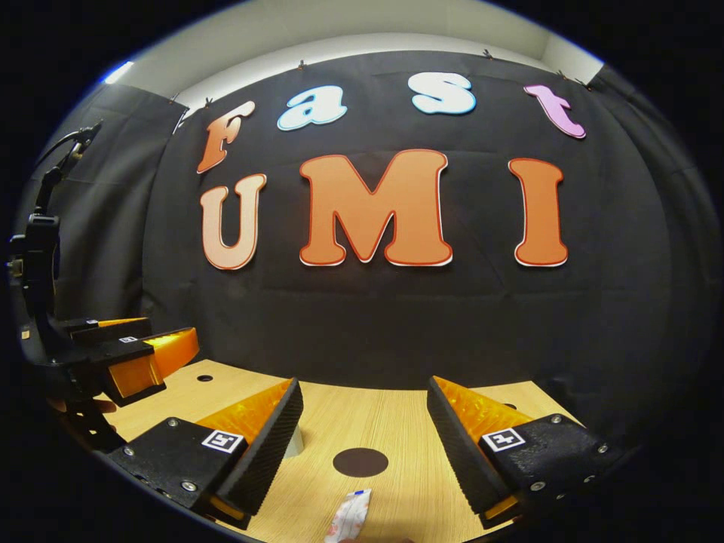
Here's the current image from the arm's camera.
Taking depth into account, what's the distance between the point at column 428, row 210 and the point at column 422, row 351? About 36.0 cm.
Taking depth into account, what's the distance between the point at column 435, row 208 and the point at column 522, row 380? About 54.5 cm.
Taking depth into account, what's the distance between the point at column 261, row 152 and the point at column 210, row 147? About 29.6 cm.
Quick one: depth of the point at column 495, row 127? About 42.7 cm.
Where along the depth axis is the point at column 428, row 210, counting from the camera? About 48.1 cm.
